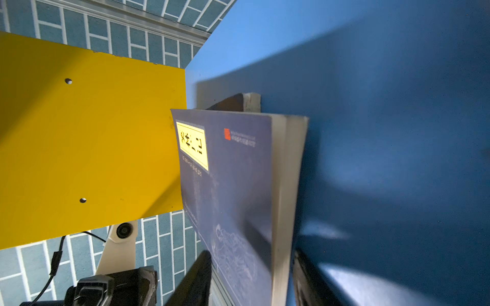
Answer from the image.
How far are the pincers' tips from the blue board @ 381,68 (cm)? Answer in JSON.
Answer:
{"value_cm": 9.9}
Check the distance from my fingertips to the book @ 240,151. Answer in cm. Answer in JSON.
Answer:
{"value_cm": 5.5}
